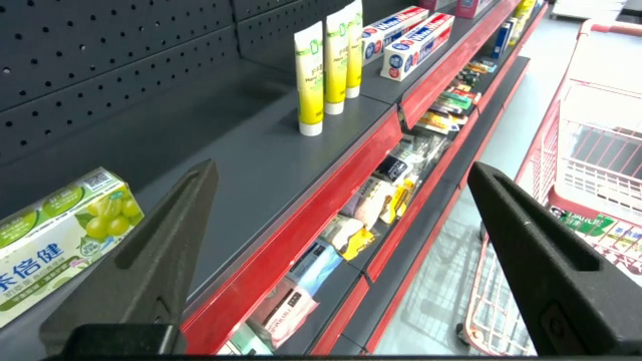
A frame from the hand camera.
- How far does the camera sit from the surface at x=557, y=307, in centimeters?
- Somewhere near 8.3 centimeters.
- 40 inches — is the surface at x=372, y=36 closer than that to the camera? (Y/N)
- Y
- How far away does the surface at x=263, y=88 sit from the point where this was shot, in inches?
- It's roughly 19.8 inches from the lens.
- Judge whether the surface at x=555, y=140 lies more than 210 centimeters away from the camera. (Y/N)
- N
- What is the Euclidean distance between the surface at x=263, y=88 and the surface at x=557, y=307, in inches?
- The distance is about 18.8 inches.
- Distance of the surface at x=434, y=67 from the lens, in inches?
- About 21.4 inches.
